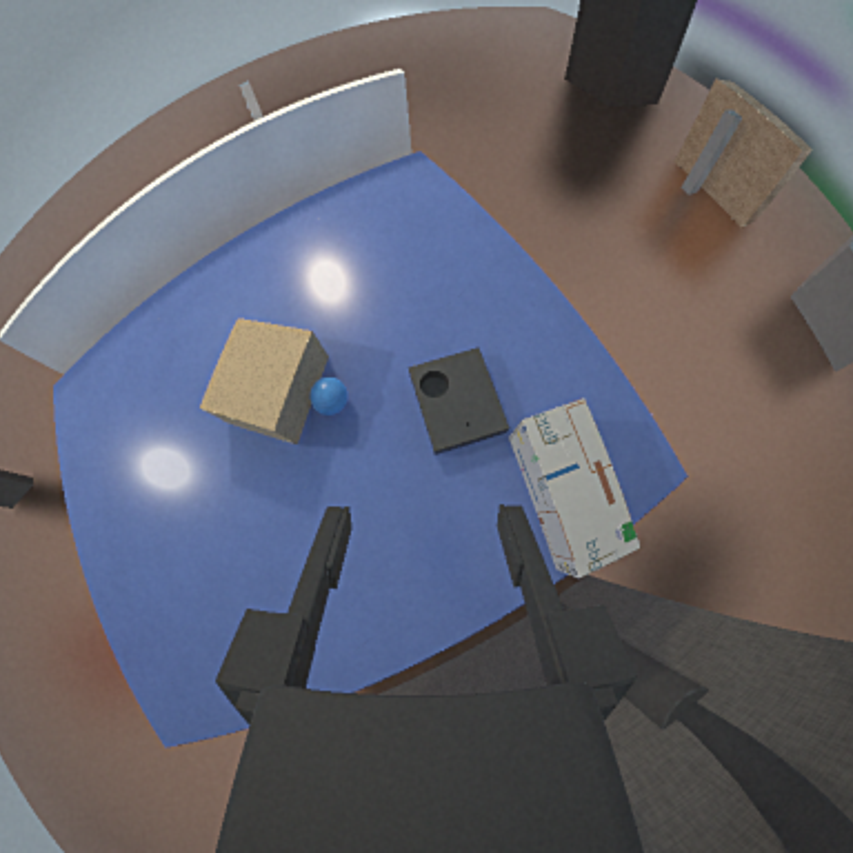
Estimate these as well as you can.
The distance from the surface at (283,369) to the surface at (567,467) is 30.8cm.
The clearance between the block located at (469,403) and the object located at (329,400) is 7.5cm.
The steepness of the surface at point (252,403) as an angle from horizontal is 0 deg.
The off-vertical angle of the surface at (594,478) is 90 deg.
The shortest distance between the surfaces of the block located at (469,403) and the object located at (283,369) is 10.7cm.
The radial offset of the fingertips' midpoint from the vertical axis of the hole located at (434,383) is 15.0cm.
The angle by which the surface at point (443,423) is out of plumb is 90 deg.
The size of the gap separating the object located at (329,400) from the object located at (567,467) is 18.9cm.
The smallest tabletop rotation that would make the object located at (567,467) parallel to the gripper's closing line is 72 deg.
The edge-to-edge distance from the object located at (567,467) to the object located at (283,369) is 23.8cm.
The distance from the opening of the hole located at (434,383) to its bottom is 2.0cm.
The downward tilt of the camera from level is 75 deg.
